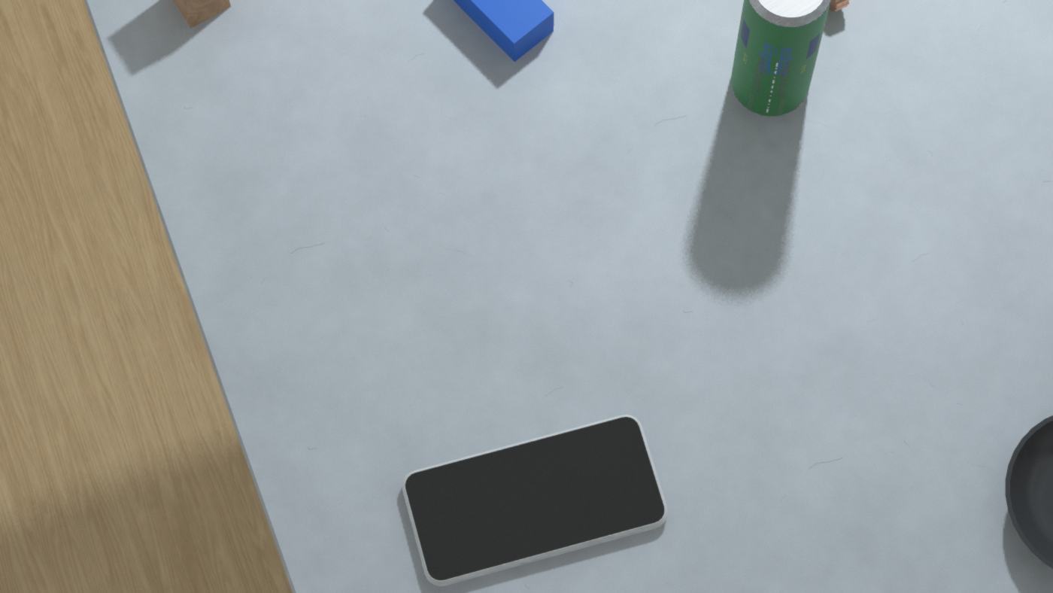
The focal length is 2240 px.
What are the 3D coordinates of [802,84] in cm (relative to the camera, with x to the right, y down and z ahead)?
(18.1, -13.9, 146.5)

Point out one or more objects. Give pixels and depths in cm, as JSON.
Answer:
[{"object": "phone", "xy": [534, 500], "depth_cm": 139.4}]

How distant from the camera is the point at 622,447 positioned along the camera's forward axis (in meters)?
1.406

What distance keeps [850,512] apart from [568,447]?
0.593 ft

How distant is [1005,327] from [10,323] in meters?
1.178

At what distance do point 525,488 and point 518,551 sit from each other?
4.1 cm

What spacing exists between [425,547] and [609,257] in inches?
9.02

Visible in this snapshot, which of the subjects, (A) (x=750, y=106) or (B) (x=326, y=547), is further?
(A) (x=750, y=106)

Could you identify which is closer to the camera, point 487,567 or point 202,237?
point 487,567

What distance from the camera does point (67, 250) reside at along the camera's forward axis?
2304mm

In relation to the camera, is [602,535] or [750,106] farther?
[750,106]

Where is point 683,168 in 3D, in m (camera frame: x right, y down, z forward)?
(0.104, -0.085, 1.486)

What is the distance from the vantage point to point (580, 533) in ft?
4.547

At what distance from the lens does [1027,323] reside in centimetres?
144.3

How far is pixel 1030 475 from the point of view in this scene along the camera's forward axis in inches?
55.00

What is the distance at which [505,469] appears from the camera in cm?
140.1

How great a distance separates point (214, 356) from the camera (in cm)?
143.9

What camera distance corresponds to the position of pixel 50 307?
2.281 meters
